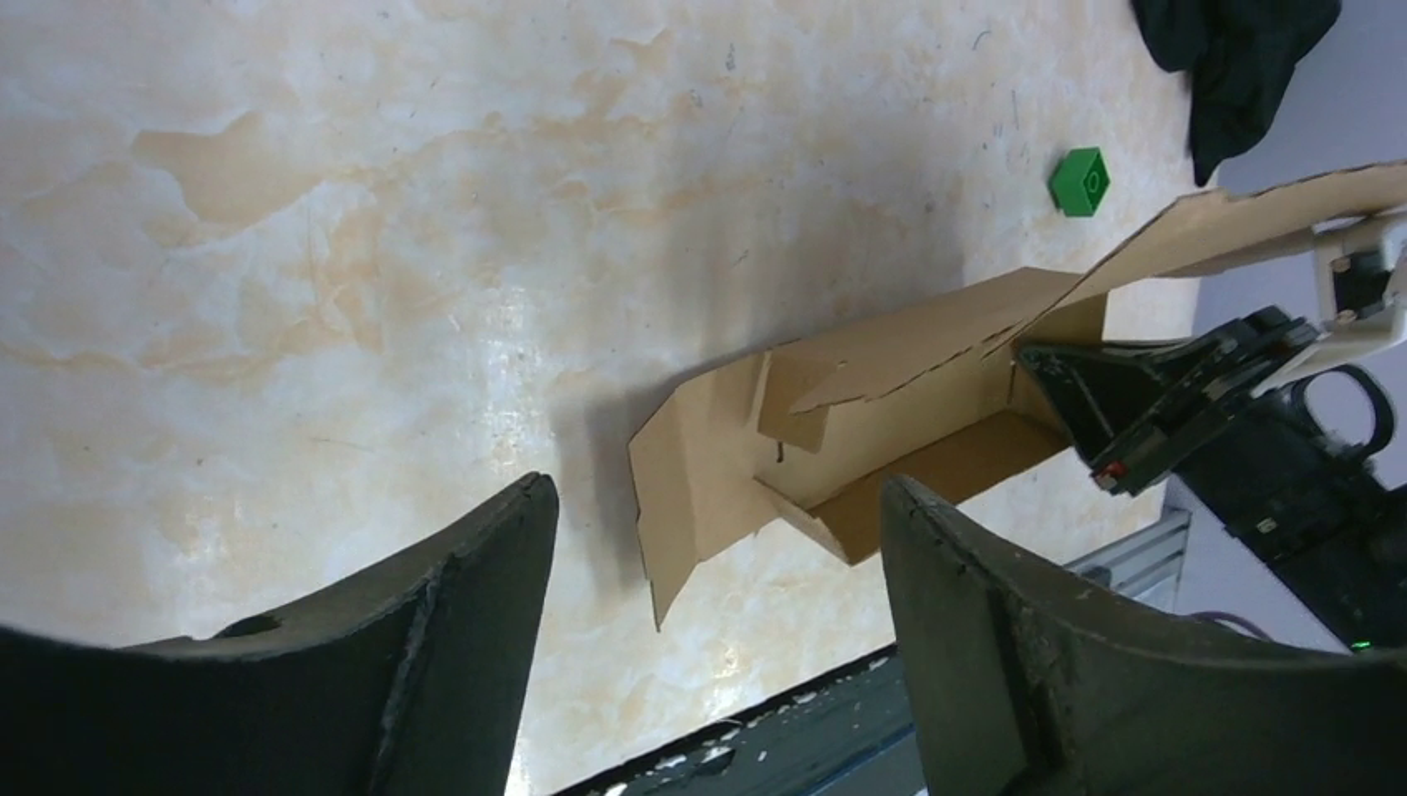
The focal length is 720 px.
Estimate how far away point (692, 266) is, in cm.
30.1
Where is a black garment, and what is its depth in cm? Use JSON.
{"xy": [1238, 40], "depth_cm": 54.5}
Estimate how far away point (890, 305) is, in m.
0.39
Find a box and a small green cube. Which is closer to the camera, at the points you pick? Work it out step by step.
Box: at (778, 405), depth ≈ 31.1 cm
Small green cube: at (1082, 178), depth ≈ 45.5 cm
Comparison: 31.1 < 45.5
Closer: box
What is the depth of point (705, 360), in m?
0.31
